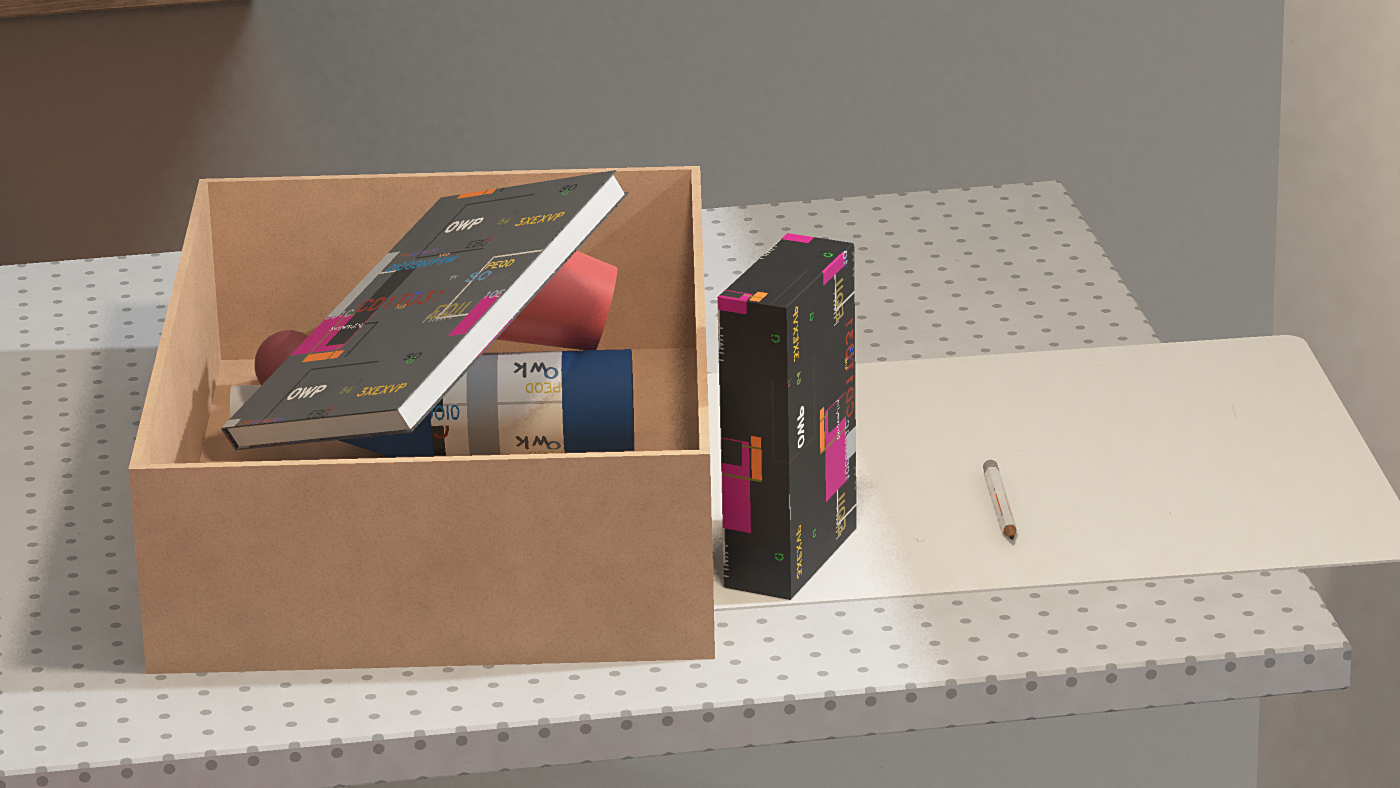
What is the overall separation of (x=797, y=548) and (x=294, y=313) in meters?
0.438

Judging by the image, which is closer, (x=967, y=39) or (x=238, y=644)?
(x=238, y=644)

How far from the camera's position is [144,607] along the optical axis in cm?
227.5

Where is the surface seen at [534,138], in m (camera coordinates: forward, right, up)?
(4.620, -0.176, 0.272)

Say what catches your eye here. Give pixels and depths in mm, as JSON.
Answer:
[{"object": "book", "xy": [425, 313], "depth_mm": 2377}, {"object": "pencil", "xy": [1000, 498], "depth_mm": 2436}]

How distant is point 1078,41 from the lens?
4.851 metres

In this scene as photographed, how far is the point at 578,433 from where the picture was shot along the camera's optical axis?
248.6 centimetres

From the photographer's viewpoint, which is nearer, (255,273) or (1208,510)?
(1208,510)

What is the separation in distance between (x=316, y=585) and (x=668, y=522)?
0.187m

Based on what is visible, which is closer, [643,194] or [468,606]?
[468,606]

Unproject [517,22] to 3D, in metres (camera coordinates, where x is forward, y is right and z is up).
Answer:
(4.950, -0.208, 0.423)

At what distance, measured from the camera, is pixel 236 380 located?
262.1cm

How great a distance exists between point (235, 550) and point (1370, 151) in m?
0.830

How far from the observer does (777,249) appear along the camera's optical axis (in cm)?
234.4

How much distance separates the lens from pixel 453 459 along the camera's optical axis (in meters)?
2.243

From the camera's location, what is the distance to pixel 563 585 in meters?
2.273

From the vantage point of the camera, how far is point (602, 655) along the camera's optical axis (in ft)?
7.514

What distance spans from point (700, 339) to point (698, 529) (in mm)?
151
